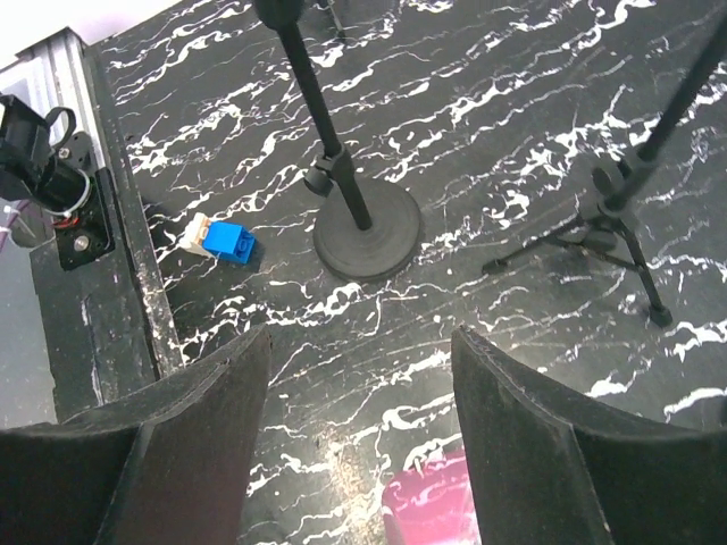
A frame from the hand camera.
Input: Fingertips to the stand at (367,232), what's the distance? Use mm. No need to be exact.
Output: 315 mm
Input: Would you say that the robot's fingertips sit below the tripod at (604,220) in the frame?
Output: yes
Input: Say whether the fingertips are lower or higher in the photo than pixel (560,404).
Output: higher
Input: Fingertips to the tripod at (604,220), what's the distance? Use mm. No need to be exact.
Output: 263 mm
